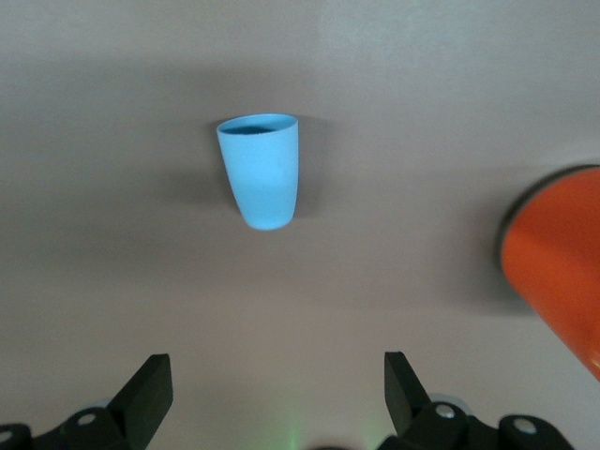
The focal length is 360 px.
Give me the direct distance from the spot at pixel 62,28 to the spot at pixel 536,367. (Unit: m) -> 0.729m
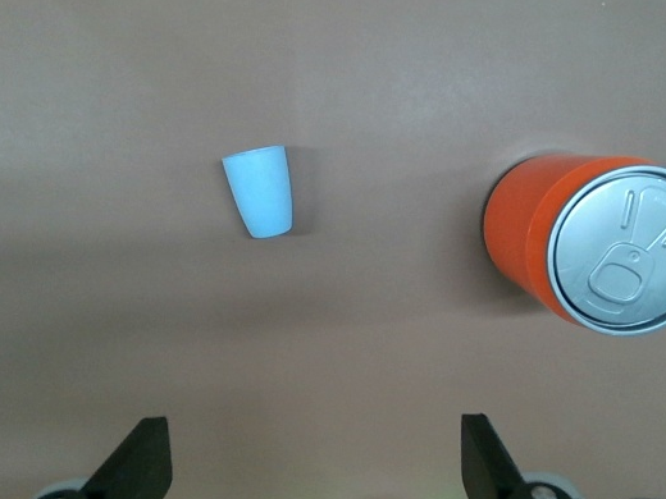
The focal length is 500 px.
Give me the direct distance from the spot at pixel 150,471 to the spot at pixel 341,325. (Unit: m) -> 0.566m
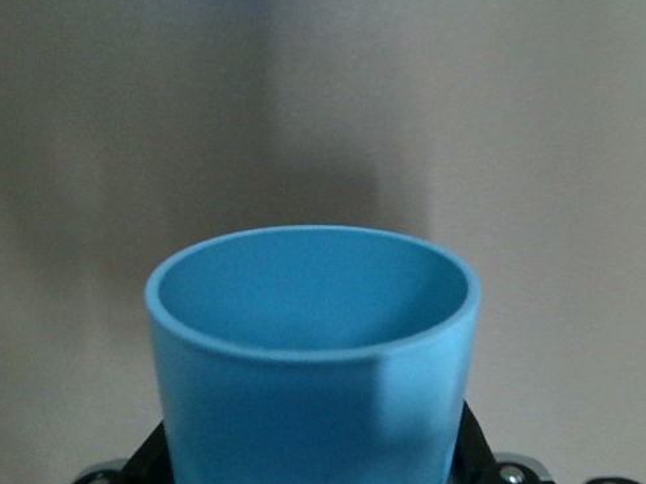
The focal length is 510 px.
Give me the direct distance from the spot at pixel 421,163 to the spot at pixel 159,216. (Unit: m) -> 0.091m
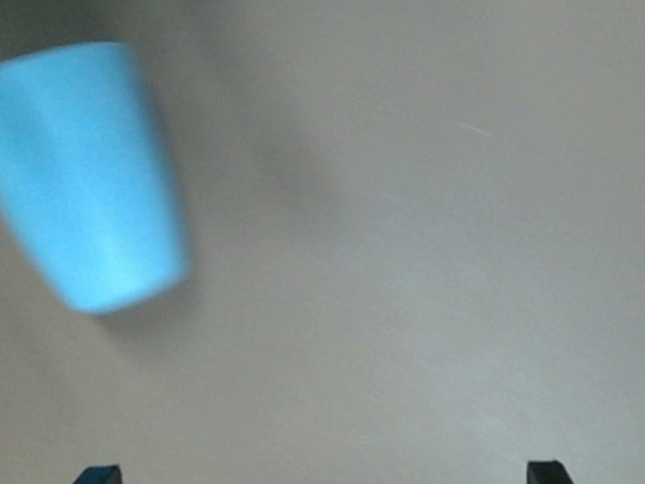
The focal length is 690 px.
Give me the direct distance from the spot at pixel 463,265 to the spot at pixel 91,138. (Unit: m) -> 0.187m
